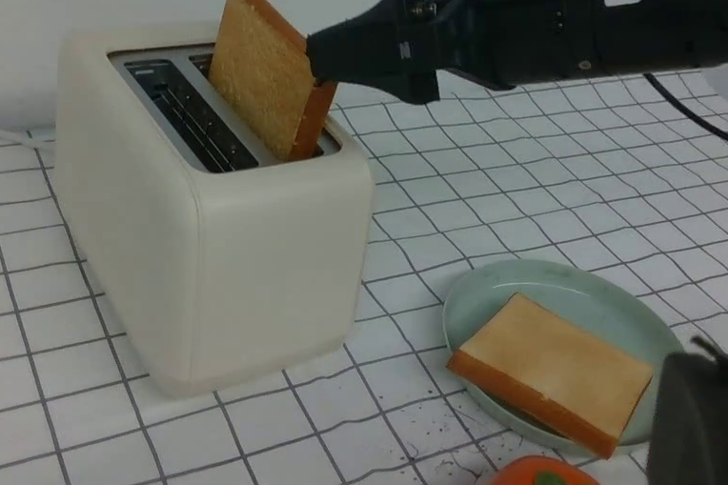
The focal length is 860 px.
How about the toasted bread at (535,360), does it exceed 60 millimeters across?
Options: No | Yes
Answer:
Yes
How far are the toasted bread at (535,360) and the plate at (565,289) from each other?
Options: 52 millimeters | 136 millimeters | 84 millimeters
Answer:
136 millimeters
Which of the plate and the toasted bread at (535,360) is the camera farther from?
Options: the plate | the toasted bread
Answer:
the plate
